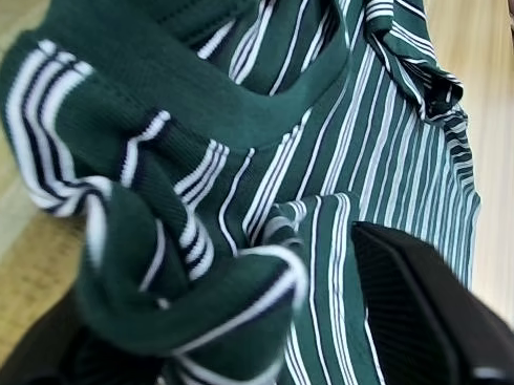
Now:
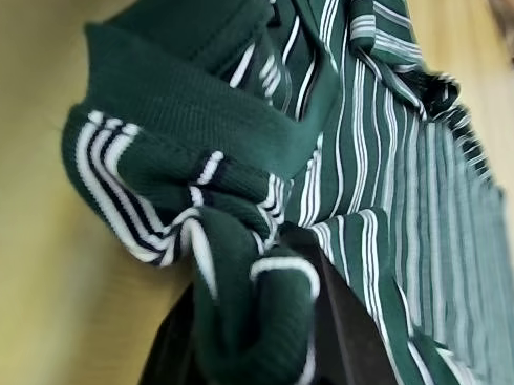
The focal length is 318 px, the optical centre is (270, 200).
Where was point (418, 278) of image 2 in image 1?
hidden
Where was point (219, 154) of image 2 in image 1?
moved
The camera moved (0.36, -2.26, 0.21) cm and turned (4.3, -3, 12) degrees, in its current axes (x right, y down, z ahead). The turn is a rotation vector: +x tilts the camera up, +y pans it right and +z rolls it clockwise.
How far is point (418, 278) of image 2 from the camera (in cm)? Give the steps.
Match in image 1: hidden, so can't triangulate
Depth by eye ≈ 20.4 cm
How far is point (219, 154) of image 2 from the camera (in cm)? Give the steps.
Match in image 1: it moved, so can't triangulate
Depth by eye ≈ 7.5 cm
